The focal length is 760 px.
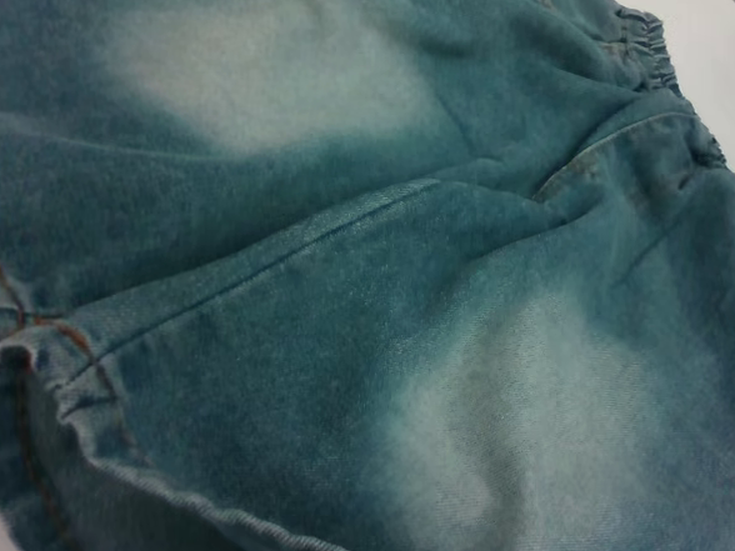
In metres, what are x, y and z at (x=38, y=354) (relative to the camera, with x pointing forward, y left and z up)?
(0.200, 0.087, -0.021)

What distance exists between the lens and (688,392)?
1.175ft

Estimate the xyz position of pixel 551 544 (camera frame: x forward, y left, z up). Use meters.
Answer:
(0.262, -0.063, -0.091)

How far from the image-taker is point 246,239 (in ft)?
0.883

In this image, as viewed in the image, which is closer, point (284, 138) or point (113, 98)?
point (113, 98)

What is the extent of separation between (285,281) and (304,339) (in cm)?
2.1

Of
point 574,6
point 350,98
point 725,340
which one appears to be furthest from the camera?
point 574,6

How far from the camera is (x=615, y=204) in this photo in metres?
0.396

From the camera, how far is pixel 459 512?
251 millimetres

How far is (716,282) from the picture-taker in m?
0.412

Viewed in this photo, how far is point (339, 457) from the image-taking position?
0.240 m

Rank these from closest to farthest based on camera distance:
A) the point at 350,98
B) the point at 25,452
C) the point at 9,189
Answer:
the point at 25,452 < the point at 9,189 < the point at 350,98

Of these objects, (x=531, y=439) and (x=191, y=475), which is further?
(x=531, y=439)

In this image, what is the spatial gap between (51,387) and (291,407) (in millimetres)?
73

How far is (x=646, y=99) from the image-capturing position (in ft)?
1.498

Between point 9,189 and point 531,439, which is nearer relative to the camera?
point 9,189

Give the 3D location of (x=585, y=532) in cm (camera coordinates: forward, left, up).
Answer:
(27.4, -7.7, -9.1)

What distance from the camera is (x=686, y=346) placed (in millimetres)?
379

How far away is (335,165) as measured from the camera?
0.317 meters

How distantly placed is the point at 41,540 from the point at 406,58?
0.285 m

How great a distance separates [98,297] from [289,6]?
183mm

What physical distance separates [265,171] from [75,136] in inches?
2.69

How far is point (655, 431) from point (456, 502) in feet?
0.399
